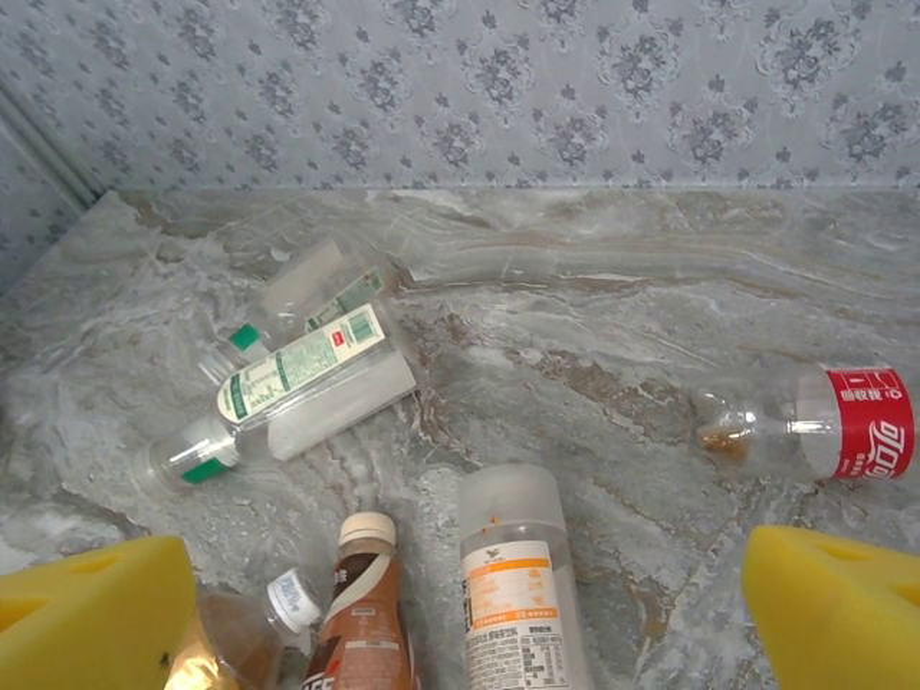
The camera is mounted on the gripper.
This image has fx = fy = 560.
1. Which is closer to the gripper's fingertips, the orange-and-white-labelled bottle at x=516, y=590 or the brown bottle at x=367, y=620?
The orange-and-white-labelled bottle
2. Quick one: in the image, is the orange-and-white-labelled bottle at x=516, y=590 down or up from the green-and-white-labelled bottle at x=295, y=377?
Down
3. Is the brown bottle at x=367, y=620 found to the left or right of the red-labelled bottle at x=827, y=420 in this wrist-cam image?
Left
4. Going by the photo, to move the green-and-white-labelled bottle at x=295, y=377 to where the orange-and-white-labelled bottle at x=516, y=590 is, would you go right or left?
Right
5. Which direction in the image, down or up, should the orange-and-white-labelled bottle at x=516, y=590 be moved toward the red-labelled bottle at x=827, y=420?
Up
